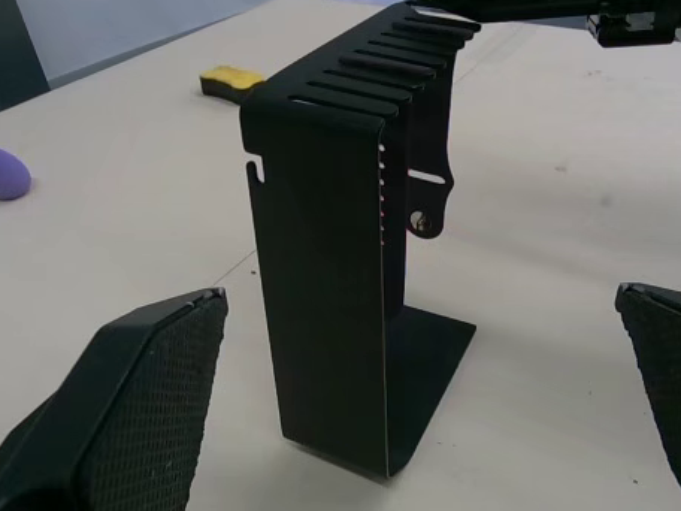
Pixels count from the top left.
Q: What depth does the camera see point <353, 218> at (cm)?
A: 17 cm.
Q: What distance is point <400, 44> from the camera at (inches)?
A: 8 in.
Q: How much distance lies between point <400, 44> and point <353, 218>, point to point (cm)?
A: 7 cm.
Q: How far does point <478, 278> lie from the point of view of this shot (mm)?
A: 357 mm.
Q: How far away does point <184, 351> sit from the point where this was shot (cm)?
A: 8 cm.
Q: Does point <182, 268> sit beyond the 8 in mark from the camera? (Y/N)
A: Y.
